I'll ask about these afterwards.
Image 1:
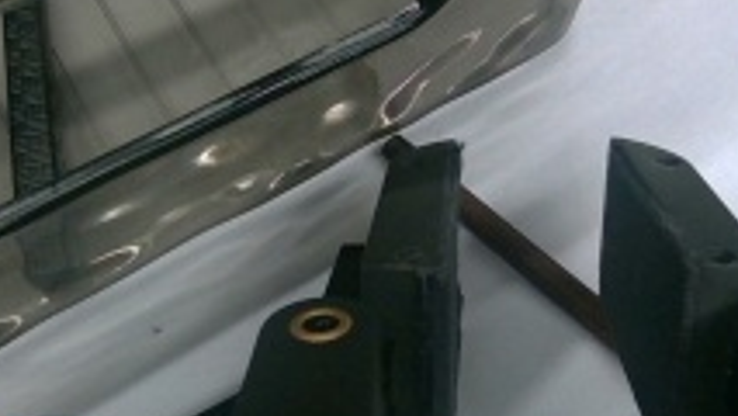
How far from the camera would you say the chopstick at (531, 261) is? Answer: Approximately 4.6 inches.
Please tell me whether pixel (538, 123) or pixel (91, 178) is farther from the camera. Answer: Pixel (538, 123).
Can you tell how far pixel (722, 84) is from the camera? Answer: Approximately 5.1 inches.
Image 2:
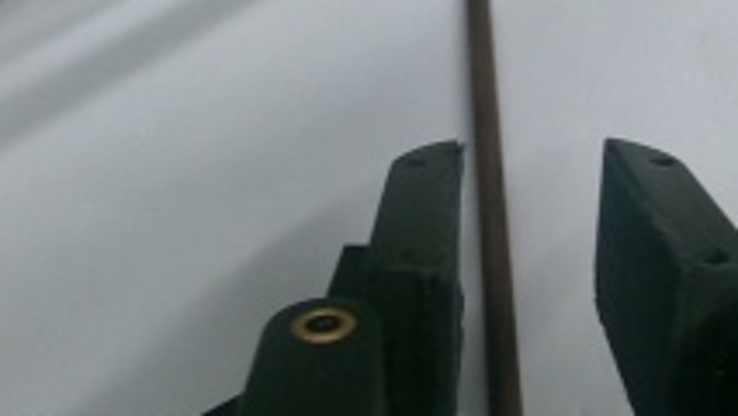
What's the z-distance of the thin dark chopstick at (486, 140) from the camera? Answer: Approximately 5.8 inches.
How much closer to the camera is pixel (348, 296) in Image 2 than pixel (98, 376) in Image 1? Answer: 1.2 inches.
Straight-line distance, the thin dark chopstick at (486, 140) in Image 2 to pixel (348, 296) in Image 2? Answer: Approximately 2.9 inches.
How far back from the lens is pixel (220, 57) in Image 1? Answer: Approximately 5.0 inches.
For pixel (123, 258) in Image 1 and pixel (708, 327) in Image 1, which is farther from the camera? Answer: Pixel (123, 258) in Image 1.
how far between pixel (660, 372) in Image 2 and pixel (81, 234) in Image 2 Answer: Approximately 4.1 inches.
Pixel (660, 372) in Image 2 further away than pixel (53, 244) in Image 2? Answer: No.
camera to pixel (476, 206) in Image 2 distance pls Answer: Approximately 5.6 inches.
